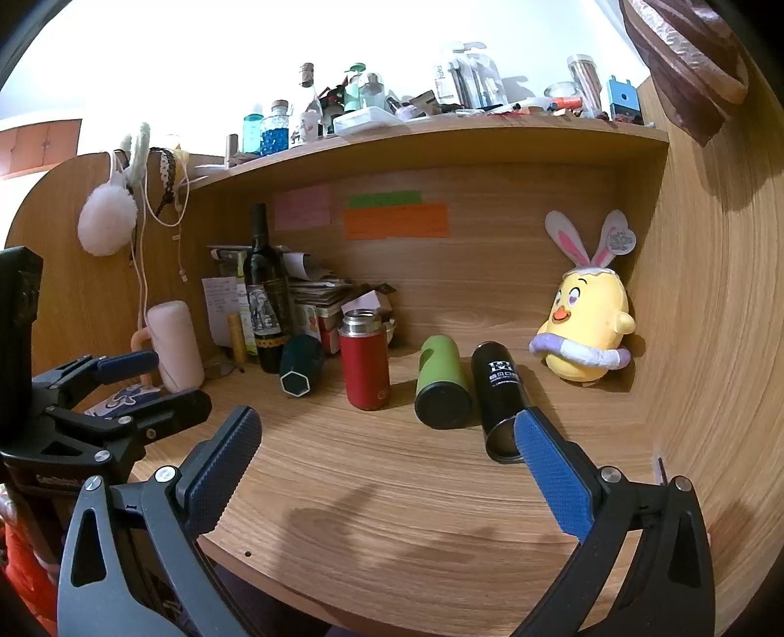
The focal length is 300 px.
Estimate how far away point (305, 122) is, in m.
0.360
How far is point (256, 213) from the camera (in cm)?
44.6
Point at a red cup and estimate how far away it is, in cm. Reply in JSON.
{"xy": [363, 334], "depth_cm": 36.8}
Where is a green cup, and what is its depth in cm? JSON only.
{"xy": [442, 405], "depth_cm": 33.7}
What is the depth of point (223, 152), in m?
0.558
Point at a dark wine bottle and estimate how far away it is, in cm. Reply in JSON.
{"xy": [262, 268], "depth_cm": 46.4}
